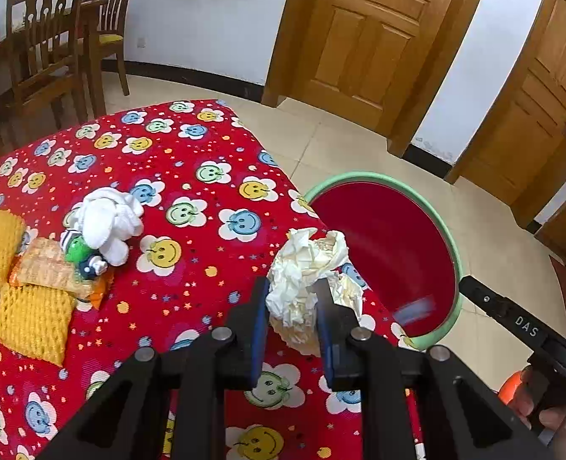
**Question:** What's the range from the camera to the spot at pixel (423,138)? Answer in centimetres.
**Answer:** 137.1

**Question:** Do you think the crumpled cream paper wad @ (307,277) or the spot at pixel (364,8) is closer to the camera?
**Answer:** crumpled cream paper wad @ (307,277)

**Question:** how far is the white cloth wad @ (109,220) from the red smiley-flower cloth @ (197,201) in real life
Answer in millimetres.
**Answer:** 95

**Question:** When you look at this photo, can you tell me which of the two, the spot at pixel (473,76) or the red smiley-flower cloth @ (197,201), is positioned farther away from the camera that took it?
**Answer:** spot at pixel (473,76)

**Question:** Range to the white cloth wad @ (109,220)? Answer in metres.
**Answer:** 0.144

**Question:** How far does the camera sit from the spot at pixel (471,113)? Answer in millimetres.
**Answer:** 1116

